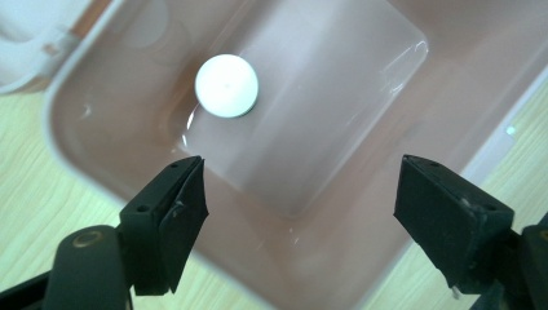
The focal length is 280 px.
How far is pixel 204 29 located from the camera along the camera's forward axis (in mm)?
225

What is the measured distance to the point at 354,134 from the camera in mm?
245

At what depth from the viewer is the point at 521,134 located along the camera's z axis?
0.26 m

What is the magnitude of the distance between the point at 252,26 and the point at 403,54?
131 mm

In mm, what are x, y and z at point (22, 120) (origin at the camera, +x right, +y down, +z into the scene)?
(-203, -28, 225)

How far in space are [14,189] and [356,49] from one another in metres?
0.31

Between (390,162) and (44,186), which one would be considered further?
(44,186)

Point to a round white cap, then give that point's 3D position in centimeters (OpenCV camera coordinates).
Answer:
[226,85], at (-3.0, -4.4, 18.0)

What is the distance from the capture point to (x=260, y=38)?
0.23m

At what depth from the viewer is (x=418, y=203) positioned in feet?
0.29

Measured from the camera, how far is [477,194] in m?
0.07

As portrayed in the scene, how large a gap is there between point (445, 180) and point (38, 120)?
28.3 centimetres

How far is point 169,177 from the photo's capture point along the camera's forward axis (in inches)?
3.23

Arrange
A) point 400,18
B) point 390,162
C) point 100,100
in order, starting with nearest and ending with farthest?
point 100,100, point 390,162, point 400,18

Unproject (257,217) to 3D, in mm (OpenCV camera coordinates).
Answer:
(-14, 53, 238)

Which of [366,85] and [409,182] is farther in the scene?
[366,85]

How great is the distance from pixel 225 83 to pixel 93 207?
162 mm

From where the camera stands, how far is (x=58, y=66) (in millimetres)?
103
